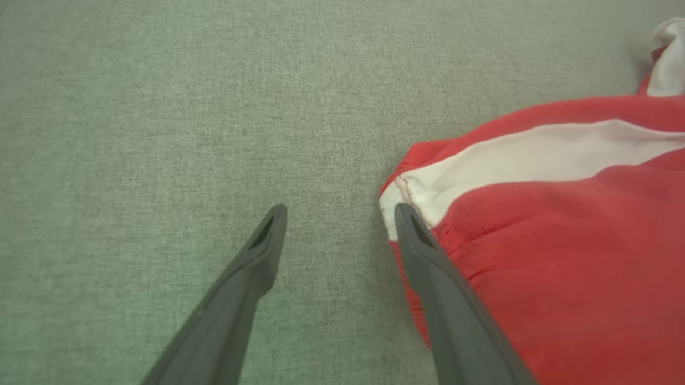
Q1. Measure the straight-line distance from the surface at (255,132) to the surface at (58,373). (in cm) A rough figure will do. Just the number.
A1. 12

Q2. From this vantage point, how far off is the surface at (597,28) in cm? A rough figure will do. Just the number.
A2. 22

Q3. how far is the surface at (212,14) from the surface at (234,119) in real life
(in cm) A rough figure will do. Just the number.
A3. 8

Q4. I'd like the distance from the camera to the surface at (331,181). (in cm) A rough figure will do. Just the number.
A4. 13

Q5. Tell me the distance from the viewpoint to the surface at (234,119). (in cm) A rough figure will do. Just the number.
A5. 13

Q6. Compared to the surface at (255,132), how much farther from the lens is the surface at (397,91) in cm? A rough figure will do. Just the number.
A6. 2

